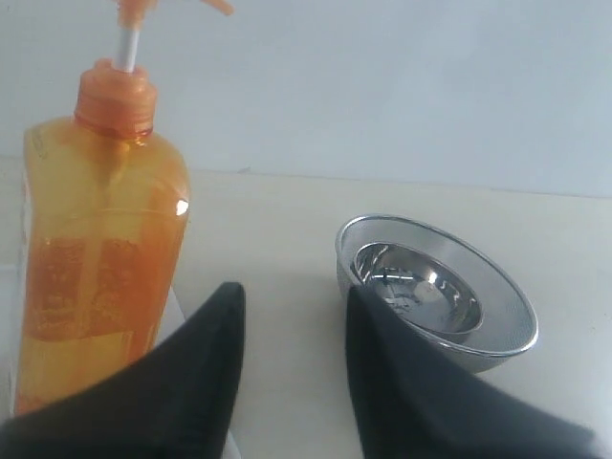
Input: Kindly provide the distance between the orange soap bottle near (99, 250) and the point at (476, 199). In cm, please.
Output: Measured in 3D, the distance from the orange soap bottle near (99, 250) to the point at (476, 199) is 84.3cm.
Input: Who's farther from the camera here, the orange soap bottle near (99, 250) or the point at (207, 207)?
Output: Of the orange soap bottle near (99, 250) and the point at (207, 207), the one sitting further away is the point at (207, 207).
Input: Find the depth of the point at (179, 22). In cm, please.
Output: The scene depth at the point at (179, 22) is 57.2cm.
